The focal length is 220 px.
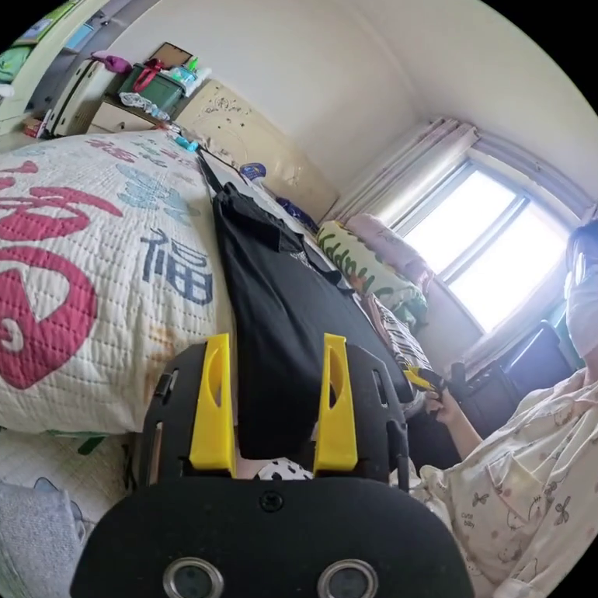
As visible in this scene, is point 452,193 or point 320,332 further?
point 452,193

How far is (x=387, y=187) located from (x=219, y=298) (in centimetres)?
343.3

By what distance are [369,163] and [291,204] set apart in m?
1.798

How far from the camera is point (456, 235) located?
251.3cm

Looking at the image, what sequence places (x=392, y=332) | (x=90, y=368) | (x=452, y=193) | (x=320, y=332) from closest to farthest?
(x=90, y=368)
(x=320, y=332)
(x=392, y=332)
(x=452, y=193)

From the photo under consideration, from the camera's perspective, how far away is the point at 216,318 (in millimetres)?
249

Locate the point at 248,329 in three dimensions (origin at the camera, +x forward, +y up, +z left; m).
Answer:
(0.262, -0.037, 0.063)

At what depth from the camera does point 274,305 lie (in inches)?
13.36

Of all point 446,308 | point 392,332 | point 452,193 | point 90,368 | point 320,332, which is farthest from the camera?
point 452,193

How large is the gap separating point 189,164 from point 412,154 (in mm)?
3341

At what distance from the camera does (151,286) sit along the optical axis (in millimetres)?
196

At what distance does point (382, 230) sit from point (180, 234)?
2.215 metres

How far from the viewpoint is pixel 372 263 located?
1880 mm

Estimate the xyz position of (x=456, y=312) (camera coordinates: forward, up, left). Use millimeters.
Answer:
(1991, -88, -1674)

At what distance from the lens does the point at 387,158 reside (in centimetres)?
310.8

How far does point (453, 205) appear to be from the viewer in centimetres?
265.9

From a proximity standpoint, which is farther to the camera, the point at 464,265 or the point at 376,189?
the point at 376,189

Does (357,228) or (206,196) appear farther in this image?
(357,228)

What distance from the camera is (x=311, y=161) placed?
3120mm

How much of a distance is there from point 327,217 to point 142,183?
3.522 meters

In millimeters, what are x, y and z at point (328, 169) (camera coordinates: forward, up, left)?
(3324, 2157, -515)

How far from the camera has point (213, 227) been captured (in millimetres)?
444

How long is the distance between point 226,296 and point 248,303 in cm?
3.3
